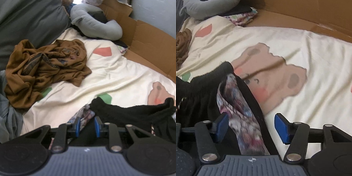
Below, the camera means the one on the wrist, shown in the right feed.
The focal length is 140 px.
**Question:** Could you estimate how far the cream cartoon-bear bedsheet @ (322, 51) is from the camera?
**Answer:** 30.2 centimetres

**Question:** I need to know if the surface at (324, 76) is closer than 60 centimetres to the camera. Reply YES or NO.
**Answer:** YES

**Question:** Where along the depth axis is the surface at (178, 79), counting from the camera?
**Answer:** 39.2 centimetres

